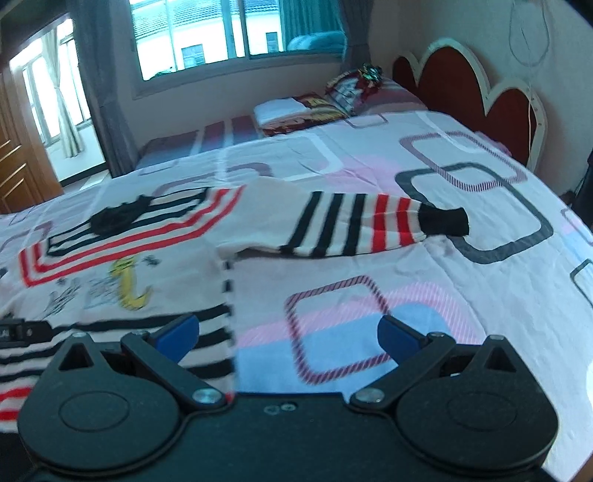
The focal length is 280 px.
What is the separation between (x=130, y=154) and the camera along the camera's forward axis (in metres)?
1.73

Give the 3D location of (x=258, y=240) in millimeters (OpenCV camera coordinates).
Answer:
(-45, -18, 354)

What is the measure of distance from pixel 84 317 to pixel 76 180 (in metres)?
3.80

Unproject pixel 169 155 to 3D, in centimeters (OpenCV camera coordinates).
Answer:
(-76.1, -60.8, 151.8)

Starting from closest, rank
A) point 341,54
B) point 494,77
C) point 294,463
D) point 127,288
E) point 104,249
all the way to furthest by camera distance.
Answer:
point 294,463, point 127,288, point 104,249, point 494,77, point 341,54

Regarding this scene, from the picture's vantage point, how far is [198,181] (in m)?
0.55

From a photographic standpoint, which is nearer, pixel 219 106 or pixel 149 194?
pixel 149 194

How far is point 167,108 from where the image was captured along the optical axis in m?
1.71

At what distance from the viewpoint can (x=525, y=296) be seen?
255 mm

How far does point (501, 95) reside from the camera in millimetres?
931

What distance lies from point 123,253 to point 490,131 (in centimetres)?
165.2

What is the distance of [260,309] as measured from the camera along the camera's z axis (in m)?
0.30

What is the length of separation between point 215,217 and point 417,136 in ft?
1.75

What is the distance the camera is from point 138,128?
67.56 inches

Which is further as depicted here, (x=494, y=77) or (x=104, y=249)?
(x=494, y=77)

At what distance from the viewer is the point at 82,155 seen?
275.2 cm

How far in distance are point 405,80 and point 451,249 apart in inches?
78.25

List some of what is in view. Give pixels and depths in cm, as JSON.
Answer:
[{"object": "bed", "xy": [463, 296], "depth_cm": 27.6}, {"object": "red headboard", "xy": [470, 81], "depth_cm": 109.4}]
